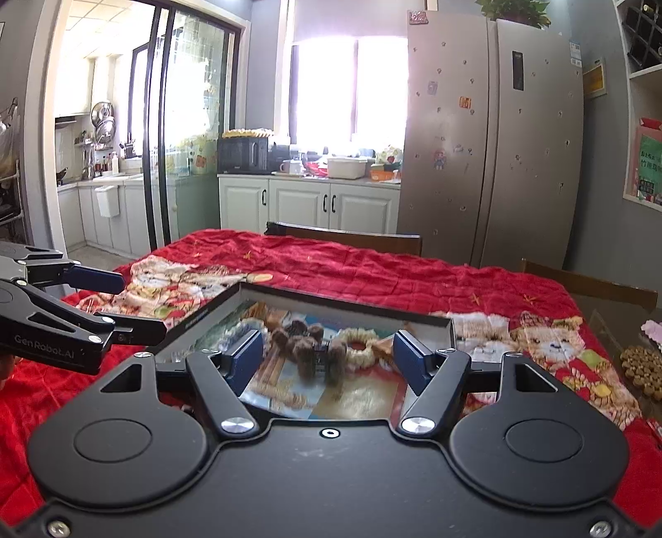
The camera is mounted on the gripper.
**Estimate how far from the lens the spot at (151, 324) is. Give it in metres.**
about 0.17 metres

**Where along the depth axis is the spot at (369, 49), counting from the camera? Give it in metres.**
about 1.93 metres

**Which is closer to the camera if you compare the spot at (139, 38) and the spot at (544, 215)?**
the spot at (544, 215)

**Work out how far the spot at (281, 231) is from the spot at (115, 80). Give it in metres.**
about 3.91 metres

